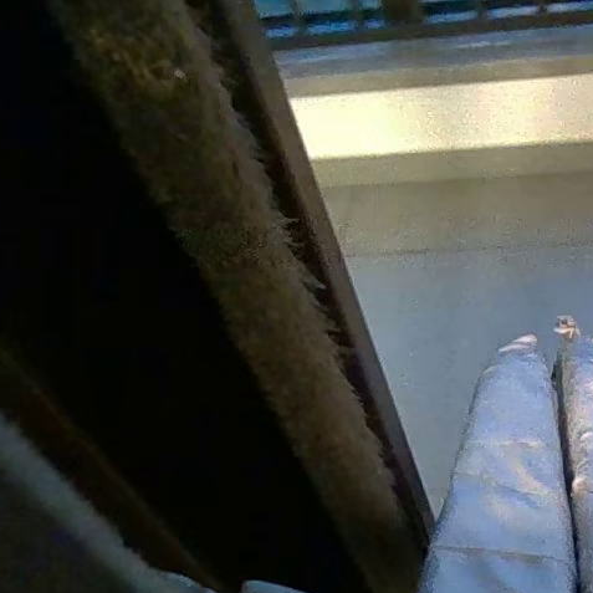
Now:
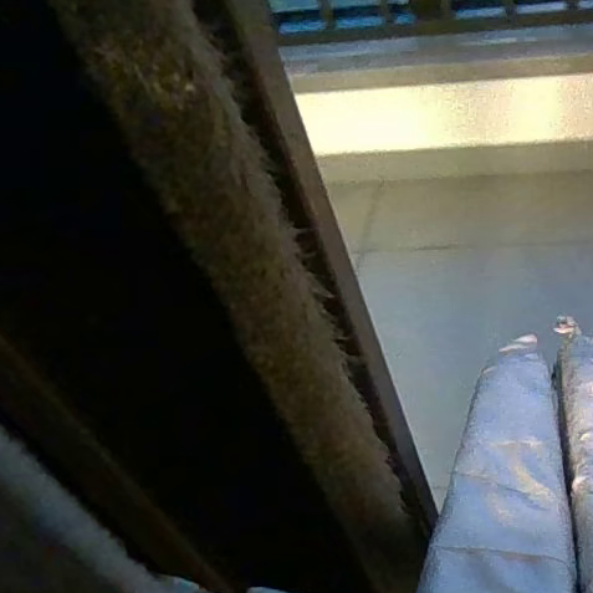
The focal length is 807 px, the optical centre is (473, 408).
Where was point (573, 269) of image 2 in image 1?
[548, 270]
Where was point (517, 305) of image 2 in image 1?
[496, 306]
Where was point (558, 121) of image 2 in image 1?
[533, 123]
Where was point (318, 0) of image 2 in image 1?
[289, 6]
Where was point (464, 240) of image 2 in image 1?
[440, 243]
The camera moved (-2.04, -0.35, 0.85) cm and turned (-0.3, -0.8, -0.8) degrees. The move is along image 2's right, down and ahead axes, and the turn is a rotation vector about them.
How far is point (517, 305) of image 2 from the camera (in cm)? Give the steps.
In image 1: (496, 306)
Lens distortion: small
Corrected for the turn = (496, 306) rotated by (0.3, 0.8, 0.8) degrees = (509, 302)
Shift in x = 509 − 517 = -8 px, too small to triangulate
Depth ≈ 155.6 cm
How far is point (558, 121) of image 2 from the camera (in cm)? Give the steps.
In image 1: (533, 123)
Lens distortion: small
Corrected for the turn = (533, 123) rotated by (0.3, 0.8, 0.8) degrees = (548, 119)
Shift in x = 548 − 558 = -10 px
Pixels from centre = 548 − 473 = 75 px
Depth = (focal length × move right − pixels from centre × move ahead) / shift = (807 × (-2.04) − 75 × 0.85) / (-10) = (-1646.28 − 63.75) / (-10) = -1710.03 / (-10) = 171.0 cm
